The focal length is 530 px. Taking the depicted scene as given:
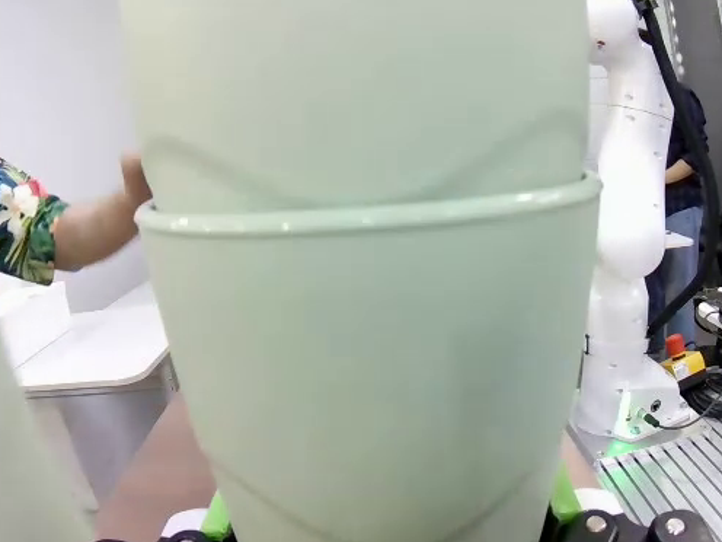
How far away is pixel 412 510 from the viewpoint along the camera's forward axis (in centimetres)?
7.6

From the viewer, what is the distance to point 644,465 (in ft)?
2.355

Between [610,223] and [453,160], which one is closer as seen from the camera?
[453,160]

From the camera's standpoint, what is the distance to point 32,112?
6.002 feet

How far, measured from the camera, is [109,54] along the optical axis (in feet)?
8.320

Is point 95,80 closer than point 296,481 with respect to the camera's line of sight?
No

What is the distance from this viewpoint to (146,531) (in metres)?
0.523

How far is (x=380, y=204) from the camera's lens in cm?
6.2

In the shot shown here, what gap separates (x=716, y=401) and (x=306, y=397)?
3.390 ft

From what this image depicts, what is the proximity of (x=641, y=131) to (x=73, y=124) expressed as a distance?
2336 mm

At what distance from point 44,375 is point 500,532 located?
1278mm

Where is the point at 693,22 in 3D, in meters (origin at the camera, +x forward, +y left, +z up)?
(2.947, -2.370, 1.801)

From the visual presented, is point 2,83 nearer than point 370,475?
No

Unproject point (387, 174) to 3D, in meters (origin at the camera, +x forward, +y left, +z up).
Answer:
(0.062, -0.003, 0.011)

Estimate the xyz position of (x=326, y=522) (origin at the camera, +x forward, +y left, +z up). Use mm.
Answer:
(78, 5, -40)

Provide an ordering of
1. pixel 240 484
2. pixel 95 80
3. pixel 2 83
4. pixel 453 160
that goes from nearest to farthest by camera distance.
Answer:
pixel 453 160 → pixel 240 484 → pixel 2 83 → pixel 95 80

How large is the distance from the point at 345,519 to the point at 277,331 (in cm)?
3.4

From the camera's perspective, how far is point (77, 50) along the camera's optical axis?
7.150 feet

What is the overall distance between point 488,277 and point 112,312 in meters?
1.718

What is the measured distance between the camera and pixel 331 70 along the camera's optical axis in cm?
5.8

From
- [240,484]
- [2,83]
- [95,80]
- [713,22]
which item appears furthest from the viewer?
[713,22]

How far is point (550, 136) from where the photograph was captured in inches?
2.56

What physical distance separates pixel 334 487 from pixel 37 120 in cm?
234.1
